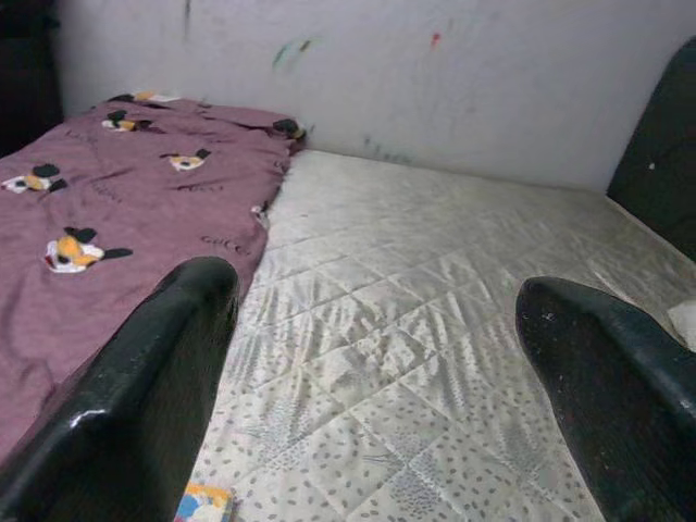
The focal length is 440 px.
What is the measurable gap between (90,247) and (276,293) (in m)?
0.310

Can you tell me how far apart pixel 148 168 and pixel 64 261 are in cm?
37.8

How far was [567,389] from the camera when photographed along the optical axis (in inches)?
3.21

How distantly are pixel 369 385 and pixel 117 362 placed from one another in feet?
1.780

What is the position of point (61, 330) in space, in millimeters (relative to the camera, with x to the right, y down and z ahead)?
(-361, 84, 552)

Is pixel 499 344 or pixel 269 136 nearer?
pixel 499 344

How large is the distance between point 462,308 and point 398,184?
1.837 ft

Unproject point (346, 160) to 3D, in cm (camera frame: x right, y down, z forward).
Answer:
(-1.1, -30.8, 133.4)

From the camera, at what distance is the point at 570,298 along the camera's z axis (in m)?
0.082

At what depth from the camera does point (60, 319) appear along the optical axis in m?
0.569

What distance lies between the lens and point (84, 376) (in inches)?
2.38

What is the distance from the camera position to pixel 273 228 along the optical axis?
2.943 feet

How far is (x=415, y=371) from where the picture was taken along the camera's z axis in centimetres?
61.6

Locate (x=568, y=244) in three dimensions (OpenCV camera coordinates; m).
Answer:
(0.532, -0.045, 1.073)

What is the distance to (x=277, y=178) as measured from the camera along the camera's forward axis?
3.524 ft

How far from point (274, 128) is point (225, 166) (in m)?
0.260

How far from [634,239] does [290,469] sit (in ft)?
3.652

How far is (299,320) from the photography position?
0.671 meters

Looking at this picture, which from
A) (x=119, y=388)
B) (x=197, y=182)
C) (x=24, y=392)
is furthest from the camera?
(x=197, y=182)

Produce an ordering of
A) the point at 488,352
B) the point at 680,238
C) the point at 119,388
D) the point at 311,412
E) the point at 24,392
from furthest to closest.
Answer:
1. the point at 680,238
2. the point at 488,352
3. the point at 311,412
4. the point at 24,392
5. the point at 119,388

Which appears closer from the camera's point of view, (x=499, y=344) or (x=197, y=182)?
(x=499, y=344)

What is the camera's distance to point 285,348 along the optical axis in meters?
0.613
